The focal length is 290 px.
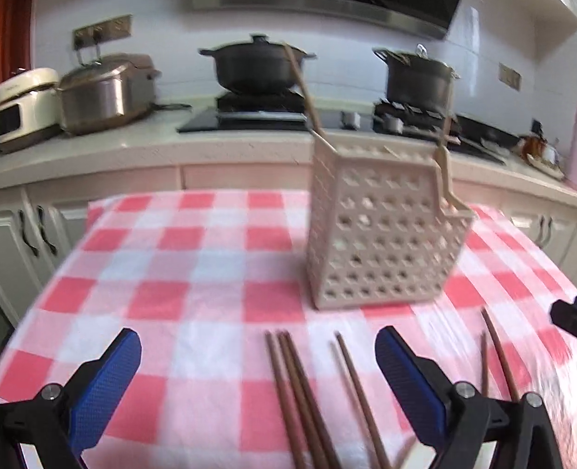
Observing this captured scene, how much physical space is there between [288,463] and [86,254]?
33.8 centimetres

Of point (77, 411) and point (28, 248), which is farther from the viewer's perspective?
point (28, 248)

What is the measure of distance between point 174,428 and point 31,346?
17.1cm

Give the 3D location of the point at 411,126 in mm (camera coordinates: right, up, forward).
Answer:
(337, 292, 689)

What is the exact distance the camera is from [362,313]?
262mm

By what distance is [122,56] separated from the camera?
0.582m

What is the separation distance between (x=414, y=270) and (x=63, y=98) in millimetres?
817

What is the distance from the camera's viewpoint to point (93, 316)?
223 mm

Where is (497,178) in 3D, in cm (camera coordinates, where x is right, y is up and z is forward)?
(48.8, 13.4, 52.7)

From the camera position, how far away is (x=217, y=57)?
0.587m

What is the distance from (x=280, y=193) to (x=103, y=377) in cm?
44.5

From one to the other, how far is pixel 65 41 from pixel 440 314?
138.1 centimetres

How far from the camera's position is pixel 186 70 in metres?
0.857

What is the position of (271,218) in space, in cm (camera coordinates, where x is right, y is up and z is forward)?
(-2.4, 2.3, 41.6)

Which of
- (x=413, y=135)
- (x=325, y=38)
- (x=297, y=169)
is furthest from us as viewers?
(x=325, y=38)

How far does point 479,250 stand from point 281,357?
1.191 ft

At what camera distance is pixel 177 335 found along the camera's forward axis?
0.730 ft

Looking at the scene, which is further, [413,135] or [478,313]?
[413,135]

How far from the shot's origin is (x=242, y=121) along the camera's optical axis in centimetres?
59.2

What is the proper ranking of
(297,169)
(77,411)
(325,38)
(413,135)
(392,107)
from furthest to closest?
(325,38)
(392,107)
(413,135)
(297,169)
(77,411)

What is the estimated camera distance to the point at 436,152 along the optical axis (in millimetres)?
268

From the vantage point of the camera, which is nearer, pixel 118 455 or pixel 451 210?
pixel 118 455

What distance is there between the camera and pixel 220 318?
24.5cm
